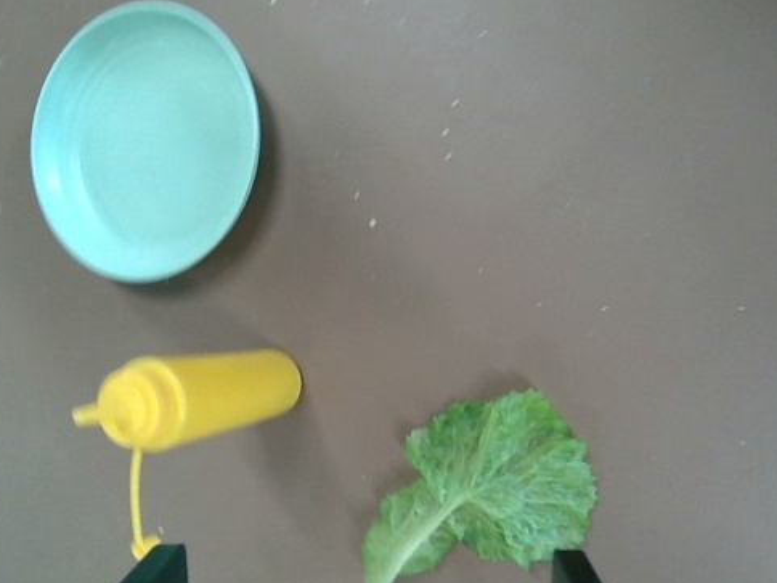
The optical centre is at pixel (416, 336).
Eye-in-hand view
State the position of the yellow squeeze bottle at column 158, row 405 relative to the fingertips of the gripper as x, y, z values in inches, with the camera axes being x right, y down, z forward.
(-4.6, -1.0, 5.6)

What is the vector from the point where the gripper's fingertips close together to the leaf? Camera axes: x right, y down, z forward. Unit: inches.
(2.6, 1.3, 8.8)

